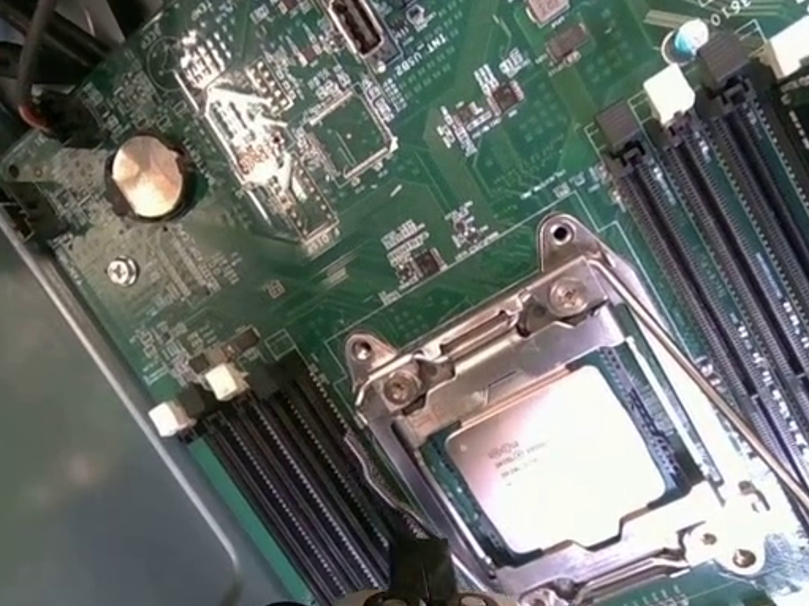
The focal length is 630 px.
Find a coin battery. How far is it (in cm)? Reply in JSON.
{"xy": [148, 176], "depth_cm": 15.7}
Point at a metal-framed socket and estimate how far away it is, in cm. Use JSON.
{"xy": [562, 439], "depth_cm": 15.0}
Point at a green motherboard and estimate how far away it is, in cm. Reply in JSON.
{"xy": [388, 170], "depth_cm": 14.9}
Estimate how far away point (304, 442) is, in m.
0.17
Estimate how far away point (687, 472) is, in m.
0.15
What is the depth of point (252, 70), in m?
0.15
